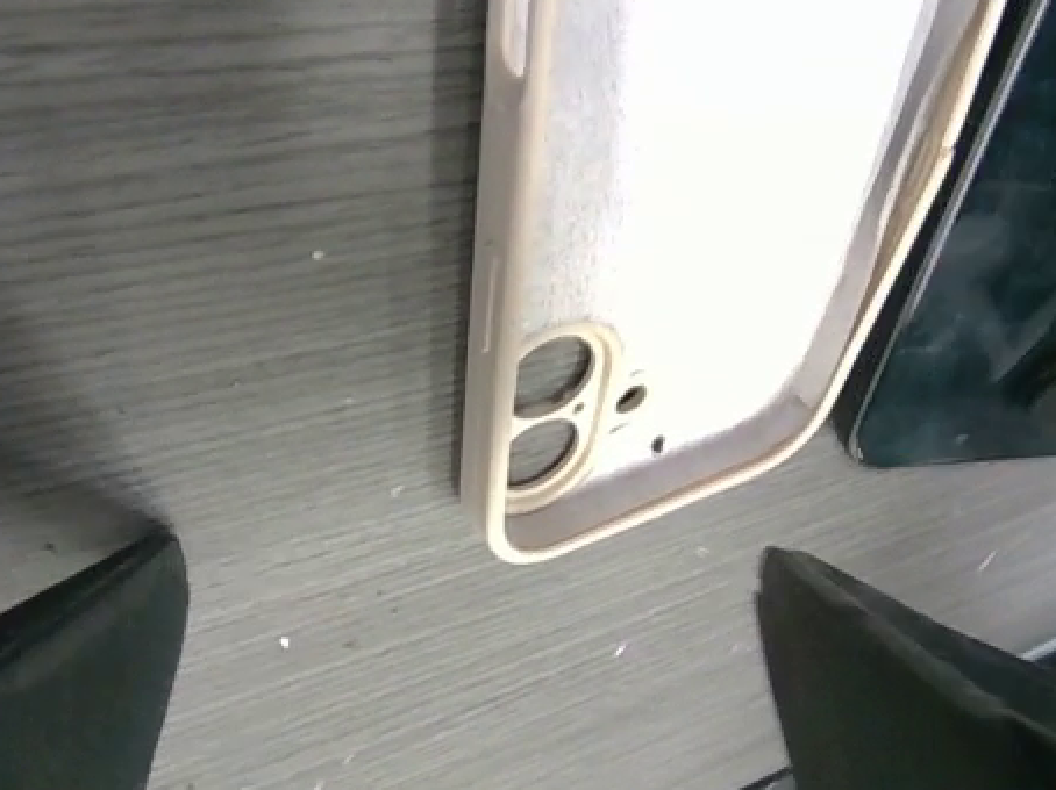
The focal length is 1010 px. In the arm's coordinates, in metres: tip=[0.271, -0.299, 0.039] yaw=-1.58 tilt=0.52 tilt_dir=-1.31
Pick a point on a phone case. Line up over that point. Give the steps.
Phone case: pixel (715, 142)
Where the gripper would land: (400, 474)
Error right in the image ≈ 0.051 m
Error up in the image ≈ 0.048 m
Image right, in the arm's axes = (cos(yaw), sin(yaw)) = (cos(-1.58), sin(-1.58)) = (-0.009, -1.000)
Image up, in the arm's axes = (-sin(yaw), cos(yaw)) = (1.000, -0.009)
Move = error right · image right + error up · image up = 0.051 · (-0.009, -1.000) + 0.048 · (1.000, -0.009) = (0.048, -0.051) m
Goal = tip + move = (0.271, -0.299) + (0.048, -0.051) = (0.319, -0.350) m
Distance to move = √(0.048² + (-0.051)²) = 0.070 m
Lined up before moving (within 0.02 m)? 0.070 ≥ 0.02, so no
